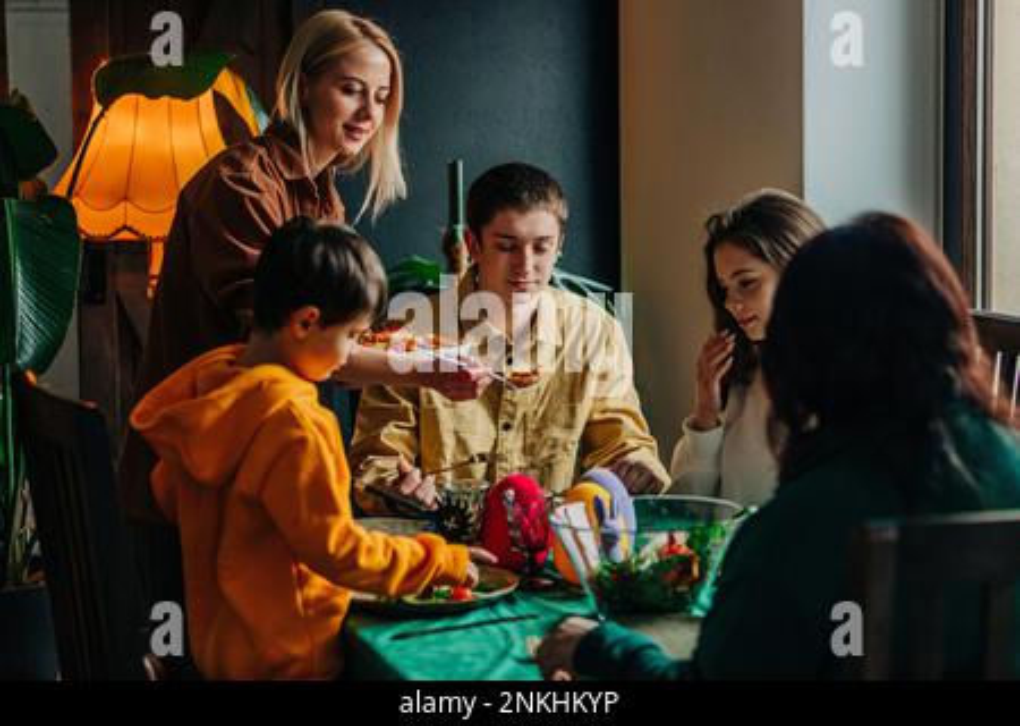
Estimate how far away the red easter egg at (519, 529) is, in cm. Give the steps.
Opposite edges: (515, 473), (516, 573)
True size ≈ 13.0 cm
Size in the image = √((516 − 515)² + (573 − 473)²) = 100 px
Focal length ≈ 1570 px
Depth = focal length × true size / size in the image = 1570 × 13.0 / 100 = 204.1 cm
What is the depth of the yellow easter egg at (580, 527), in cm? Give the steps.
Opposite edges: (583, 481), (568, 582)
True size ≈ 12.7 cm
Size in the image = √((583 − 568)² + (582 − 481)²) = 102 px
Depth = focal length × true size / size in the image = 1570 × 12.7 / 102 = 195.5 cm
